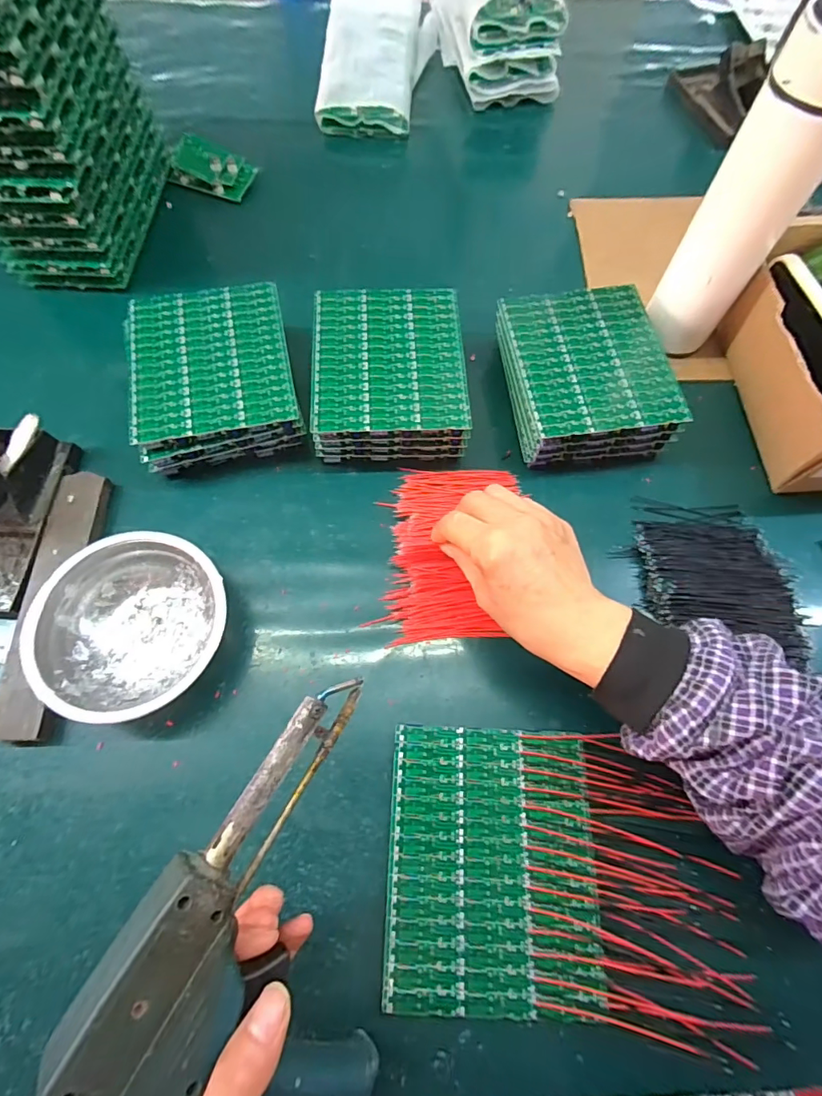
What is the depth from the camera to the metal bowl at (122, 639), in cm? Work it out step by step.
Edges: (20, 628), (225, 628)
Physical size parallel to the image plane ≈ 14.5 cm
Apparent size = 225 - 20 = 205 px
Focal length ≈ 480 px
Distance from the camera = focal length · physical size / apparent size = 480 · 14.5 / 205 = 34.0 cm
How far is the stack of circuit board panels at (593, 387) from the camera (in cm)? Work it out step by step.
Edges: (507, 394), (674, 372)
Physical size parallel to the image plane ≈ 14.9 cm
Apparent size = √((674 - 507)² + (394 - 372)²) = 168 px
Distance from the camera = focal length · physical size / apparent size = 480 · 14.9 / 168 = 42.6 cm
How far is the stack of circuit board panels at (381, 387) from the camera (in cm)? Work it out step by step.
Edges: (390, 289), (390, 462)
Physical size parallel to the image plane ≈ 15.2 cm
Apparent size = 462 - 289 = 173 px
Distance from the camera = focal length · physical size / apparent size = 480 · 15.2 / 173 = 42.2 cm
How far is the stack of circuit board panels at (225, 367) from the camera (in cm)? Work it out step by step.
Edges: (188, 292), (221, 463)
Physical size parallel to the image plane ≈ 15.2 cm
Apparent size = √((221 - 188)² + (463 - 292)²) = 174 px
Distance from the camera = focal length · physical size / apparent size = 480 · 15.2 / 174 = 41.9 cm
